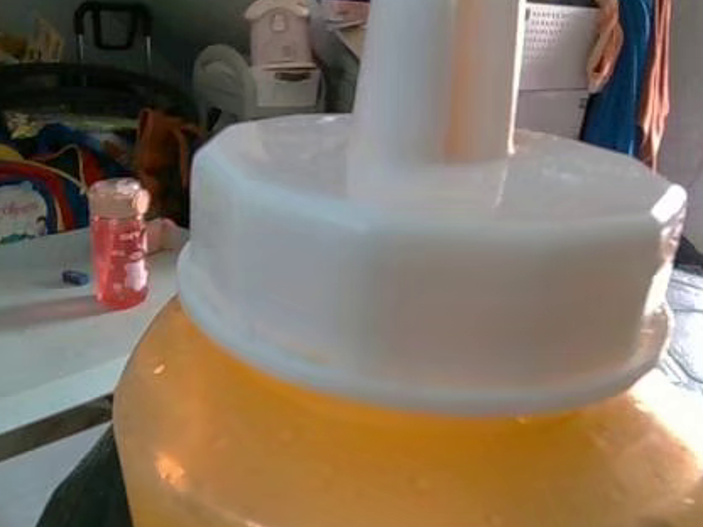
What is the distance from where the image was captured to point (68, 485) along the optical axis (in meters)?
0.063

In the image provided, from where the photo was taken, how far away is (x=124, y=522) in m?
0.058

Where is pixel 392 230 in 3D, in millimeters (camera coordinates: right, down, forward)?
(3, -3, 60)

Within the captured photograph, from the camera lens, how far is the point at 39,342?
90.2 centimetres

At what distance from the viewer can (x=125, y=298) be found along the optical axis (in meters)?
1.007

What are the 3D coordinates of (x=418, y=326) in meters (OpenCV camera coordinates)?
(0.006, 0.006, 0.060)

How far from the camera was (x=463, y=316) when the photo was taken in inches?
2.37

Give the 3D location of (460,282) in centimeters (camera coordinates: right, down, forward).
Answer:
(0.9, 0.2, 6.0)

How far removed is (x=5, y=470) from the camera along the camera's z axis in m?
0.266

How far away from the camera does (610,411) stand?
66mm

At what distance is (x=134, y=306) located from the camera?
3.342 ft

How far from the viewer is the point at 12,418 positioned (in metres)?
0.788
